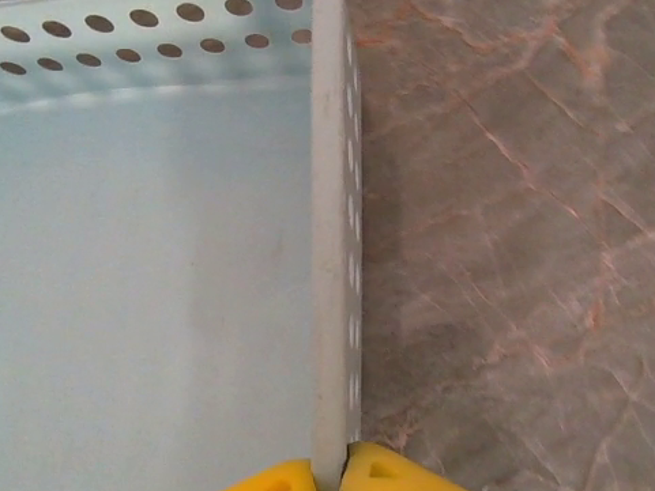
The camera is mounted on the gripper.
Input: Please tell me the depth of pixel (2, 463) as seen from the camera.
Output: 17.8 centimeters
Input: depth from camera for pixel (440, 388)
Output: 15.7 centimeters
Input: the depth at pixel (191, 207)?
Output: 18.2 centimeters
